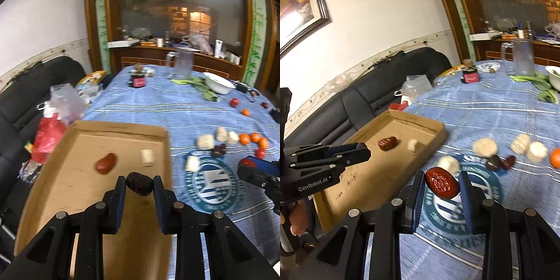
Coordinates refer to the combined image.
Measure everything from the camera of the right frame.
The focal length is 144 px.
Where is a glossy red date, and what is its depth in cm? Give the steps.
Position in the image: (442, 184)
Endpoints: (432, 192), (451, 174)
Size in the image = sqrt((451 - 432)^2 + (192 - 174)^2) = 26 px
True size ≈ 2.1 cm
Distance from the camera = focal length * true size / size in the image = 144 * 2.1 / 26 = 11.6 cm
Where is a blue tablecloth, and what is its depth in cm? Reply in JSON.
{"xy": [489, 116], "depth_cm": 32.0}
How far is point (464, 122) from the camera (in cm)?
32.8
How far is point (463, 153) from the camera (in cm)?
25.8
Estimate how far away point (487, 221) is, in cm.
6.3
